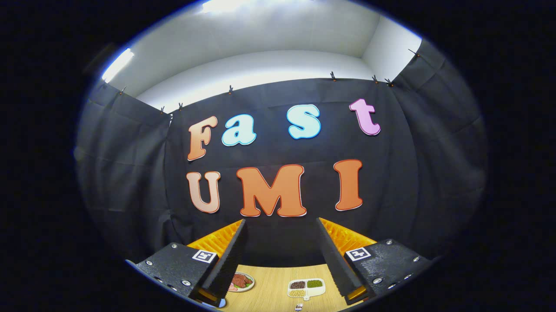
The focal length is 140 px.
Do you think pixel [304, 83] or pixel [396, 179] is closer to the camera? pixel [396, 179]
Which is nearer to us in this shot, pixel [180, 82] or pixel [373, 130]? pixel [373, 130]
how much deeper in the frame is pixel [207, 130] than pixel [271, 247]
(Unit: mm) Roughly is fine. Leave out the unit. 182
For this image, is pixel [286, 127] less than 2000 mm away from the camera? yes
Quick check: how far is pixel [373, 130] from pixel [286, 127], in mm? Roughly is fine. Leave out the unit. 512
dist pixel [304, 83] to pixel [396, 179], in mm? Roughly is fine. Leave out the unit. 902
